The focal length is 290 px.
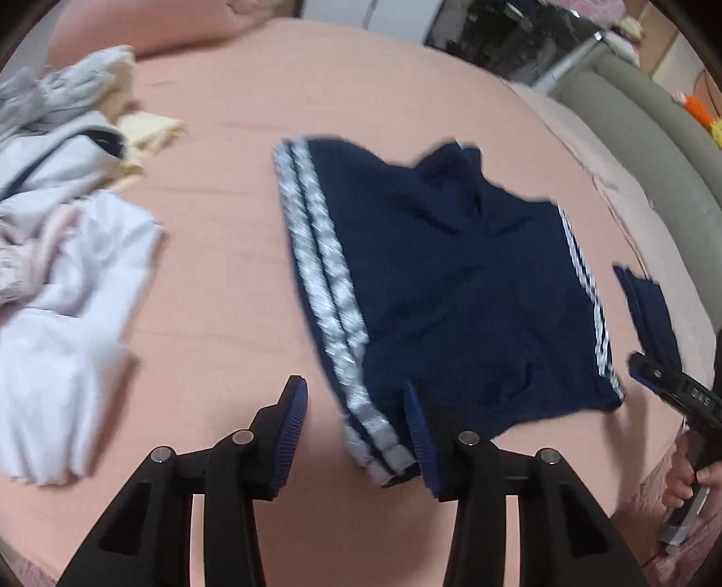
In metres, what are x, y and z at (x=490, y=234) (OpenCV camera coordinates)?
(0.120, -0.056, 0.243)

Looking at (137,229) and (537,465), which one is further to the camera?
(137,229)

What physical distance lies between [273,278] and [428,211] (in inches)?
5.19

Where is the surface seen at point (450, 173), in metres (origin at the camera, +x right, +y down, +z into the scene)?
(0.087, -0.118, 0.254)

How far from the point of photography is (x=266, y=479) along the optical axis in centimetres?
5.4

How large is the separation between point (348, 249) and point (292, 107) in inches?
9.52

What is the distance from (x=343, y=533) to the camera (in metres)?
0.12

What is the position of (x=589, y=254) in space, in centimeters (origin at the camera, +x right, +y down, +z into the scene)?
(34.8, -6.5, 32.9)

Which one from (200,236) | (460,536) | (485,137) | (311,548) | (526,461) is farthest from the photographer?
(485,137)

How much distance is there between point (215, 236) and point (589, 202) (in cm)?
65.9

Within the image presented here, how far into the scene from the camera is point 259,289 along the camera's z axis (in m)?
0.18

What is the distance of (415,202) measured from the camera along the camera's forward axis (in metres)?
0.22

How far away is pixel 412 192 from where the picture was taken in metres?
0.22

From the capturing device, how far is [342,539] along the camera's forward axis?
4.55 inches

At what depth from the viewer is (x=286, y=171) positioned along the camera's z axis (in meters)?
0.22

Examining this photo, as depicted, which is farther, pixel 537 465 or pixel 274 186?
pixel 274 186

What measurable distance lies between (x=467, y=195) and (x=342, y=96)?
246mm

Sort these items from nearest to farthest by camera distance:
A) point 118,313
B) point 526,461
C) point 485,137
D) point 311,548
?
point 526,461 → point 311,548 → point 118,313 → point 485,137

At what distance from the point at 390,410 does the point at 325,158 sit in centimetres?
20.8

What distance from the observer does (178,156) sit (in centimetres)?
21.7

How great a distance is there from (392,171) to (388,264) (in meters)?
0.10

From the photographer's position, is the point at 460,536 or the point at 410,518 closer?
the point at 460,536

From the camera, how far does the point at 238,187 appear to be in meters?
0.21
